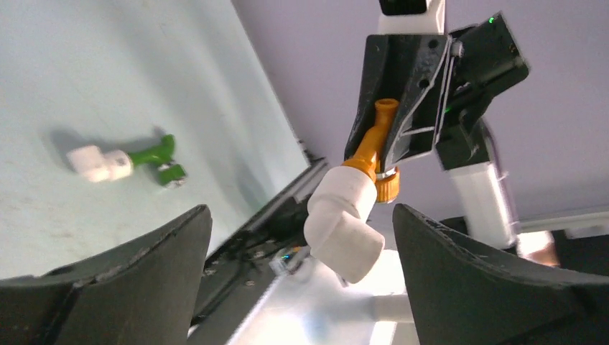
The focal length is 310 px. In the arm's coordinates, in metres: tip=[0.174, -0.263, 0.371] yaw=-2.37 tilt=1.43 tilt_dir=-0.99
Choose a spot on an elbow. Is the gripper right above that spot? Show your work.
Elbow: pixel (345, 226)
Spot straight below the gripper: (39, 273)
Error right in the picture ≈ 0.033 m
Error up in the picture ≈ -0.002 m
Picture right, in the arm's axes = (cos(yaw), sin(yaw)) = (cos(-2.37), sin(-2.37)) = (-0.717, -0.697)
Picture up, in the arm's axes = (-sin(yaw), cos(yaw)) = (0.697, -0.717)
Move = error right · picture right + error up · picture up = 0.033 · (-0.717, -0.697) + (-0.002) · (0.697, -0.717) = (-0.025, -0.022) m
New position = tip + move = (0.174, -0.263) + (-0.025, -0.022) = (0.149, -0.285) m
Length of the move = √((-0.025)² + (-0.022)²) = 0.033 m
Lined up (within 0.02 m)? 0.033 ≥ 0.02, so no
